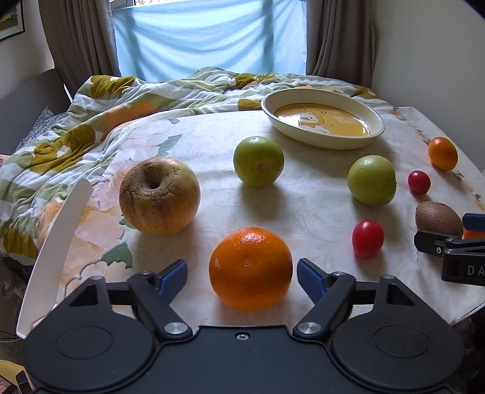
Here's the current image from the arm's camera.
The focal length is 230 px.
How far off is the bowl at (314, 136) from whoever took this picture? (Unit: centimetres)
25.0
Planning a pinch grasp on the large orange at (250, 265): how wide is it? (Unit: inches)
2.1
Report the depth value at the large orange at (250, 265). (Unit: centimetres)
13.0
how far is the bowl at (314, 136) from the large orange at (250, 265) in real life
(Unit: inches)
7.5
